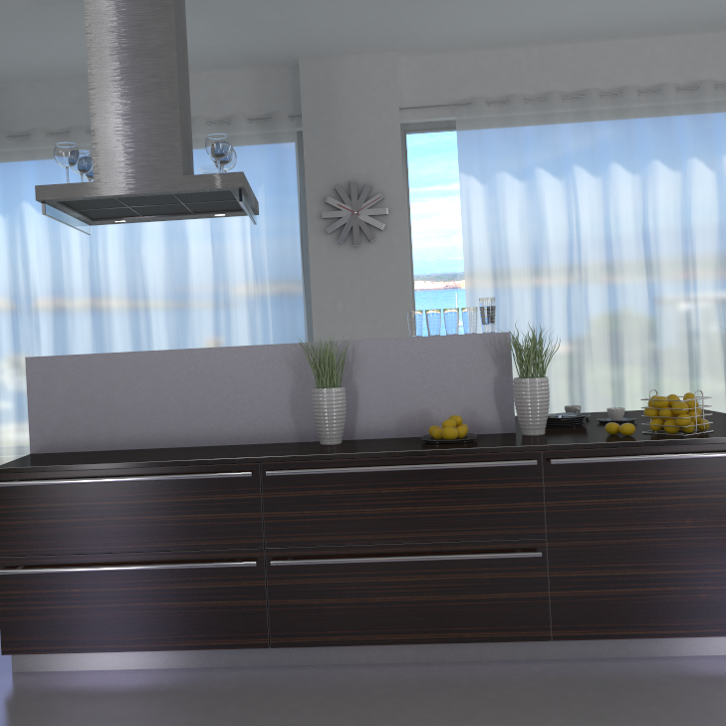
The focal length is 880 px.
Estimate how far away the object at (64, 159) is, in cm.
428.6
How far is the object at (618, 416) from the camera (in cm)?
410.7
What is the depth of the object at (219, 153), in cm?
427.1
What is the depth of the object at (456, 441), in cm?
371.6
